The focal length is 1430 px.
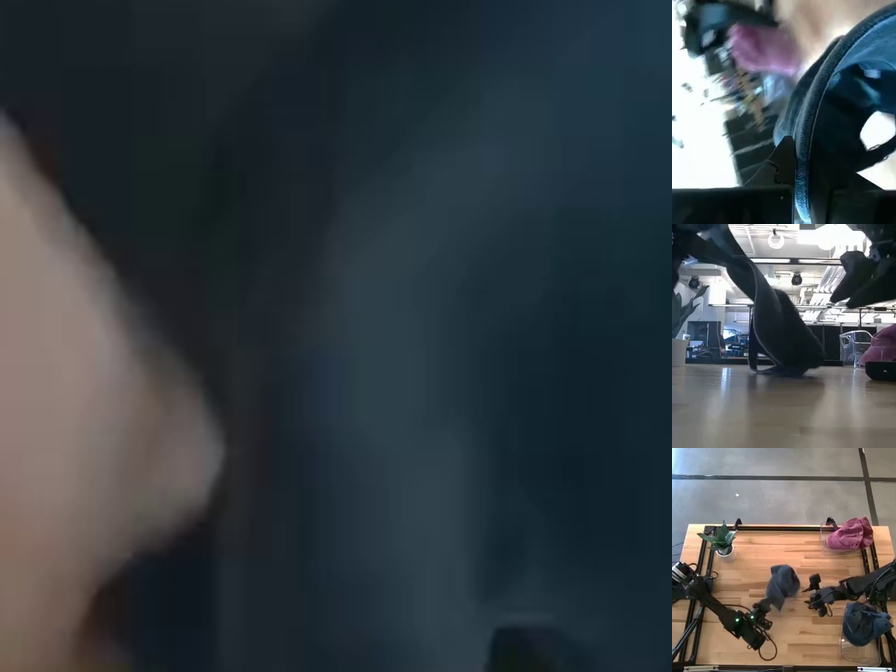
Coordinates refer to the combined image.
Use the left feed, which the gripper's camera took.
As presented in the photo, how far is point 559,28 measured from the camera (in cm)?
14.0

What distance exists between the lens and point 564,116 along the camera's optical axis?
14.2cm

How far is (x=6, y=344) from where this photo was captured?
24.0cm

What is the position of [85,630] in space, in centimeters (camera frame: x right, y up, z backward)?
(-4.0, -4.7, -22.1)

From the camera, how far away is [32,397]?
0.781ft

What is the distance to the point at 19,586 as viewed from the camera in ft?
0.715

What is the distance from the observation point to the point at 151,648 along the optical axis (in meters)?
0.226

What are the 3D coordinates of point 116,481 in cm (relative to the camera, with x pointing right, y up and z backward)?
(-3.8, -2.5, -23.8)

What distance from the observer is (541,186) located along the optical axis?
0.144 meters

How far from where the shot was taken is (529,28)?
0.459ft

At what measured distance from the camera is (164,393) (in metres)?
0.254
